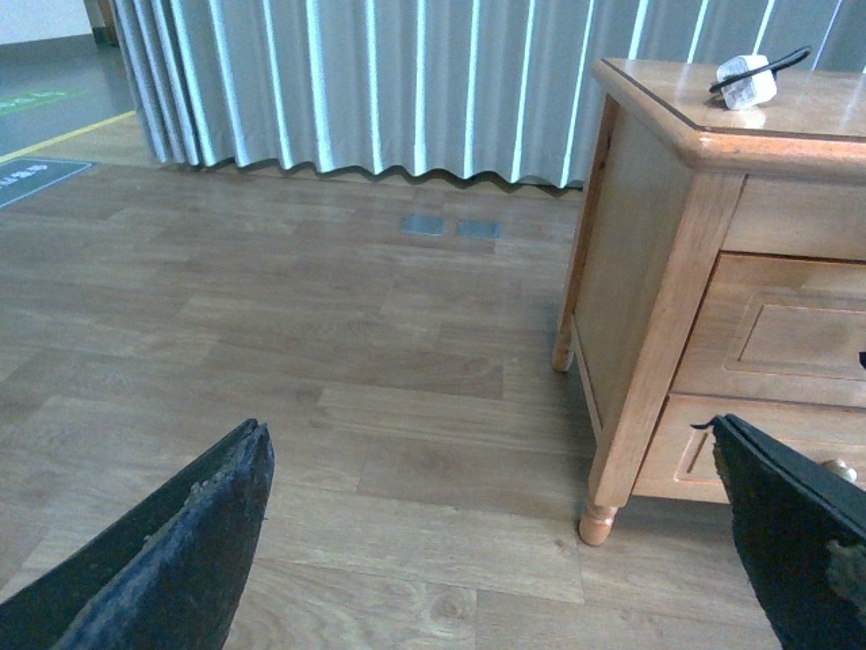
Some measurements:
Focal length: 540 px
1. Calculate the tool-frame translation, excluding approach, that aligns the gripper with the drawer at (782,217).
right: 26.0 centimetres, down: 6.2 centimetres
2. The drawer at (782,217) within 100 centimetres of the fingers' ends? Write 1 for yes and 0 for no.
1
